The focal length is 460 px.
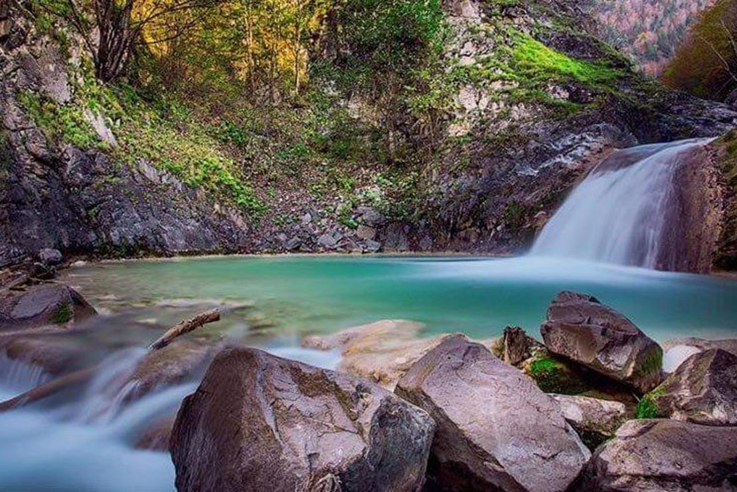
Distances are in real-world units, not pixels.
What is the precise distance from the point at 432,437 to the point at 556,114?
13138mm

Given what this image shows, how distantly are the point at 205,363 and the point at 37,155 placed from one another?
746 centimetres

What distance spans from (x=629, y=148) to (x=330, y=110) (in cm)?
1083

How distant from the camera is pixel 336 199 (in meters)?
14.2

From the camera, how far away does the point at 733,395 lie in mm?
2289

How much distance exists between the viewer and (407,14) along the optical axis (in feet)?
51.1

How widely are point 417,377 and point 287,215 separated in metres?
11.4

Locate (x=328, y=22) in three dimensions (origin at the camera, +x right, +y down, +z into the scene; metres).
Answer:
(-1.77, -9.83, 20.38)

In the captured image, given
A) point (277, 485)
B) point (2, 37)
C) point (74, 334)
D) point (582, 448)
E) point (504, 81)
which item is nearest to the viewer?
point (277, 485)

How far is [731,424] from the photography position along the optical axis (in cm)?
221

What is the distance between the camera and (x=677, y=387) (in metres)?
2.42

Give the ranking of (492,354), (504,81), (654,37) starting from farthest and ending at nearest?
(654,37), (504,81), (492,354)

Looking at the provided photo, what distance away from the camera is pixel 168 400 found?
306 centimetres

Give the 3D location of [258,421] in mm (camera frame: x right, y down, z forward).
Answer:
(-459, 734, 1929)

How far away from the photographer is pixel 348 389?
2.17m

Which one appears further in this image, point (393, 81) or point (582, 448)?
point (393, 81)

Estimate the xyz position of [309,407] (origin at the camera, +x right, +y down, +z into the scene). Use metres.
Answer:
(-0.26, 0.72, 2.05)

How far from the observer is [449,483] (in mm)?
2254

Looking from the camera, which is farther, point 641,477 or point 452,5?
point 452,5

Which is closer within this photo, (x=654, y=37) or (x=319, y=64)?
(x=319, y=64)

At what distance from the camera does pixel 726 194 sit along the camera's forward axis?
7660mm

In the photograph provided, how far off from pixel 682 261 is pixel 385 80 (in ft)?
38.6

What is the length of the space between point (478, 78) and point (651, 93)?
18.9 ft
